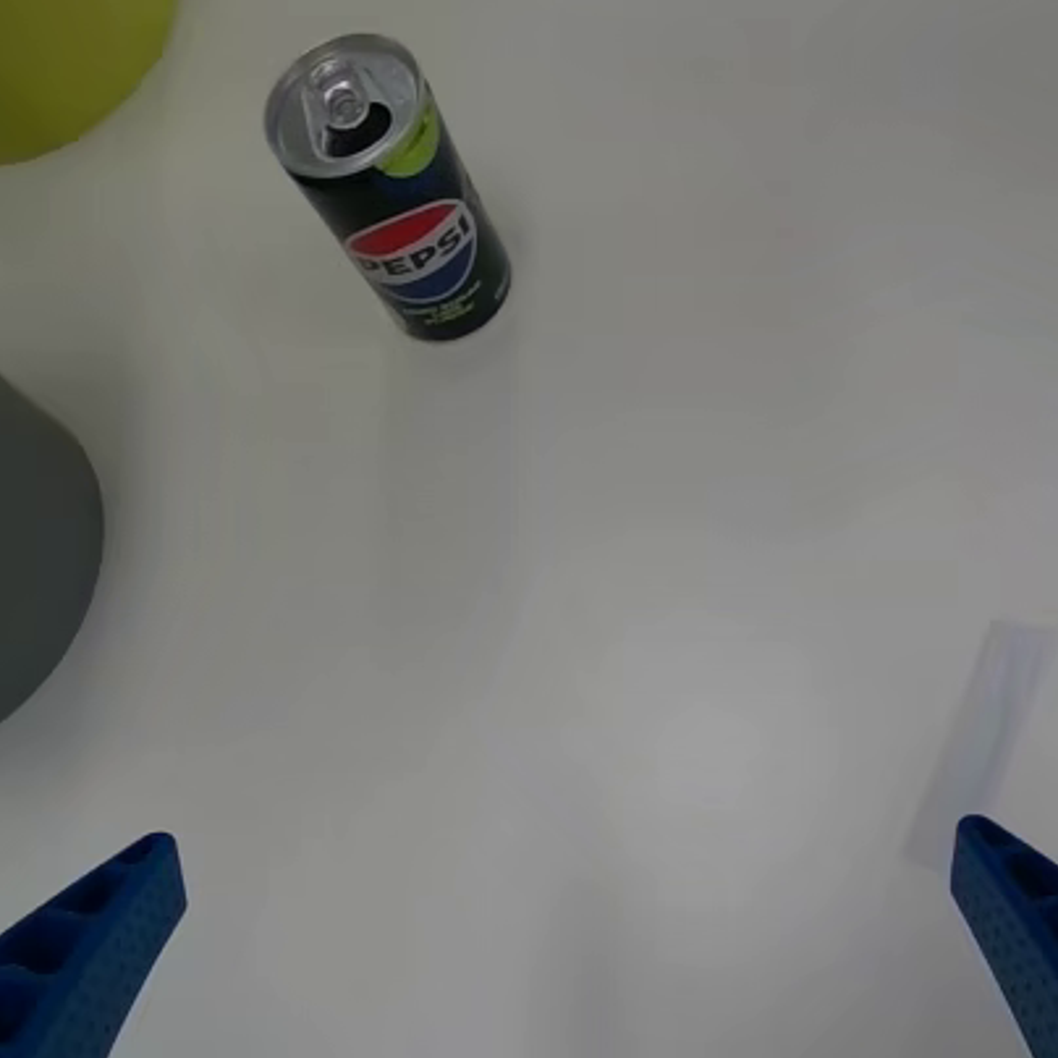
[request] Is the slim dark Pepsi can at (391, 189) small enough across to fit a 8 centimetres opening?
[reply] yes
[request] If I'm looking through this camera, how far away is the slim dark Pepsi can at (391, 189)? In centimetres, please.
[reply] I'd say 31.5 centimetres.
